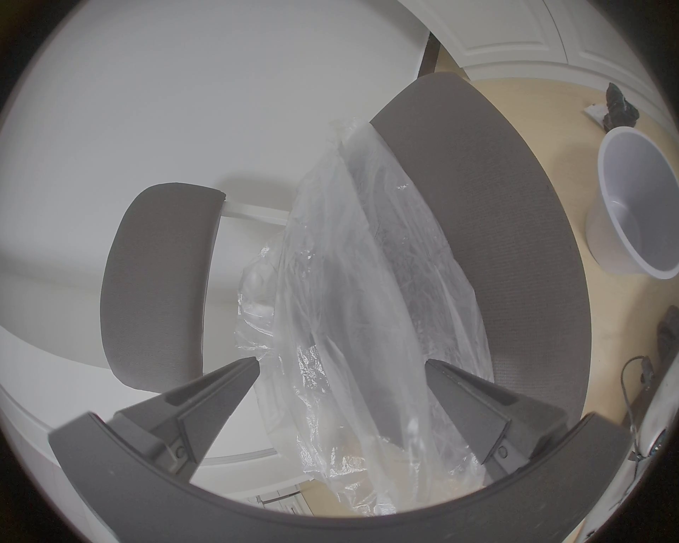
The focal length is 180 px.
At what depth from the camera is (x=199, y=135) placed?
315 mm

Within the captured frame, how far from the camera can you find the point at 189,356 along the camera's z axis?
0.220m

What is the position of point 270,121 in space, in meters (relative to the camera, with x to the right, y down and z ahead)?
(-0.185, -0.404, 0.387)

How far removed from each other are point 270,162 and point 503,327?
565 millimetres

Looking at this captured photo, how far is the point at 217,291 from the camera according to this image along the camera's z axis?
0.494 meters

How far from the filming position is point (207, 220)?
0.287 m

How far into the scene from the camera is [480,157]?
9.8cm

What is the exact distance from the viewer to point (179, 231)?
25.2 centimetres

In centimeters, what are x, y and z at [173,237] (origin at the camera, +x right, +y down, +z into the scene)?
(-28.4, -6.0, 24.5)

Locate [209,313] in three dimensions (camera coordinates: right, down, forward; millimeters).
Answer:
(-396, 124, 485)

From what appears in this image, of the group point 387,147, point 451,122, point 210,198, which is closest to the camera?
point 451,122

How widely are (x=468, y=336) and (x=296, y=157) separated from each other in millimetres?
561

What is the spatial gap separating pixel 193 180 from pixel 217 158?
81mm

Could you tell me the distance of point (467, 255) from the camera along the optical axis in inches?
4.17

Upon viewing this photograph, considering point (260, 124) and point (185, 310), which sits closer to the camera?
point (185, 310)

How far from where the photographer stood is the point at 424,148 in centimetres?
13.7

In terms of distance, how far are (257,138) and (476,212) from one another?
528mm

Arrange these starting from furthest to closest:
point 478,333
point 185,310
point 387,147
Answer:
point 185,310
point 387,147
point 478,333

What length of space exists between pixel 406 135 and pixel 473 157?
0.265 feet

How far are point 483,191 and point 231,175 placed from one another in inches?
20.68

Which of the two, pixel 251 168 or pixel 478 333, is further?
pixel 251 168

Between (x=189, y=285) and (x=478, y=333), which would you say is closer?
(x=478, y=333)

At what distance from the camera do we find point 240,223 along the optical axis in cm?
46.2
